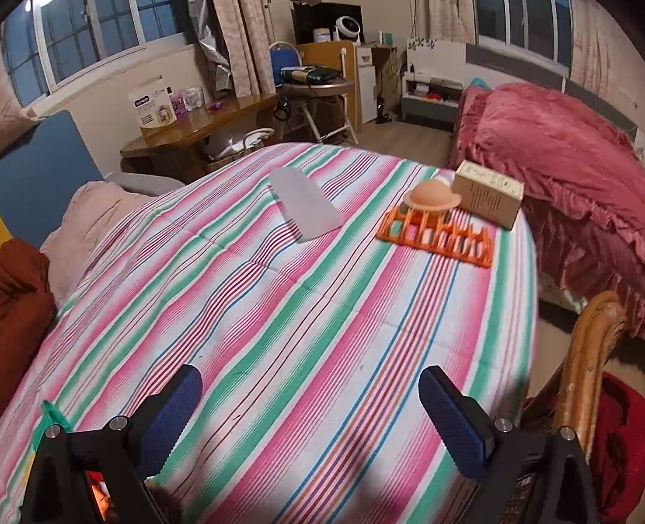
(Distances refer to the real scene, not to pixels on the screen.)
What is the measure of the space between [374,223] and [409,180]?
5.02 inches

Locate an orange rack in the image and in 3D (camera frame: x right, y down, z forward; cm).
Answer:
(437, 236), at (12.5, -2.9, 27.1)

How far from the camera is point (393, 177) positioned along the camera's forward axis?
1.328 ft

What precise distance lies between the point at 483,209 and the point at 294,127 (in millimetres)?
1560

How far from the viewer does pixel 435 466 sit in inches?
5.39

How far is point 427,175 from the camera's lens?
0.405 m

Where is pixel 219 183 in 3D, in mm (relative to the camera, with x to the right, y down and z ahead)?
(-184, -147, 449)

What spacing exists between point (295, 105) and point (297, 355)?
1.571 metres

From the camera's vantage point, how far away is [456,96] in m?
1.786

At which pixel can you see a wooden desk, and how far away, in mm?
(201, 127), 734 mm

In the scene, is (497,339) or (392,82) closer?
(497,339)

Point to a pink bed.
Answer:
(556, 157)

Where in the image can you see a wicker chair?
(586,358)

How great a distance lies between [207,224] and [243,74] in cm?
123.5

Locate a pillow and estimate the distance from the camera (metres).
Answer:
(92,218), 0.419 metres

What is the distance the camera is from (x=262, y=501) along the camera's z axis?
0.129m

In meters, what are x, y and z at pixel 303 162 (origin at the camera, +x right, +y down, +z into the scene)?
(-0.032, -0.181, 0.465)

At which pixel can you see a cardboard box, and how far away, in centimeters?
(488, 192), 29.2 centimeters

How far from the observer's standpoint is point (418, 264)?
27.2cm

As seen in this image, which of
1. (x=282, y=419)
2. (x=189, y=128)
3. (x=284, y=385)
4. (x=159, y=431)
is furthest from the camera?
(x=189, y=128)

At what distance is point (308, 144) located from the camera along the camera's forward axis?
53.3cm

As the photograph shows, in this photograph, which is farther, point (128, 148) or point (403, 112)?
point (403, 112)

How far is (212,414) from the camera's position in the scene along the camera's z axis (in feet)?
0.585
